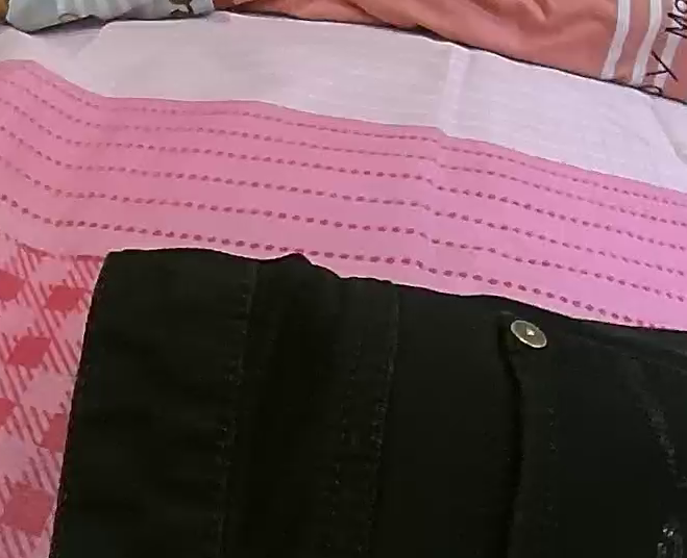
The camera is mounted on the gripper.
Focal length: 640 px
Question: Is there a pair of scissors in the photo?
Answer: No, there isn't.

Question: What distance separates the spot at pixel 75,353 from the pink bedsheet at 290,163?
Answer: roughly 13.9 centimeters

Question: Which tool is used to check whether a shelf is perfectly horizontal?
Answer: A spirit level

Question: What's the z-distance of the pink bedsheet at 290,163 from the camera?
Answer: roughly 29.6 centimeters

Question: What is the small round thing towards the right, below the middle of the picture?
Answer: A metal button

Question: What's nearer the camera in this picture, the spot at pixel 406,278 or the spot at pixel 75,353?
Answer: the spot at pixel 75,353

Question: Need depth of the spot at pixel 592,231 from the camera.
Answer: roughly 28.4 centimeters

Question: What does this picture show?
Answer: A folded black garment with a metal button lies on a pink and white patterned sheet, with other fabric along the top edge.

